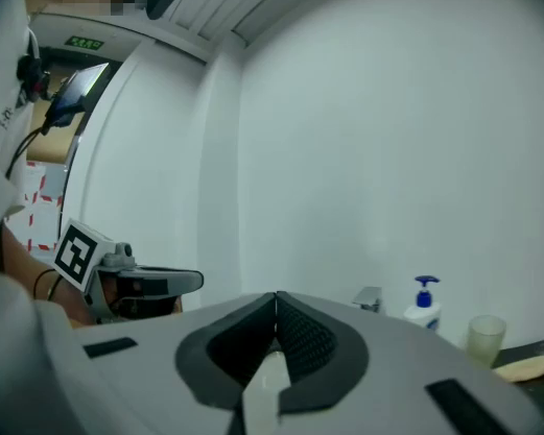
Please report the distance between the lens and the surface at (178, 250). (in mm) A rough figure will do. 790 millimetres.
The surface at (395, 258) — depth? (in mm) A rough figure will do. 313 millimetres.
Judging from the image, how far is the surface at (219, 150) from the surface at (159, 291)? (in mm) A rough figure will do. 745 millimetres.
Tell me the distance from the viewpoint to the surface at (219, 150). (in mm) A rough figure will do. 751 millimetres.
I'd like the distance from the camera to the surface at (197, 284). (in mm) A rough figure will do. 197 millimetres.
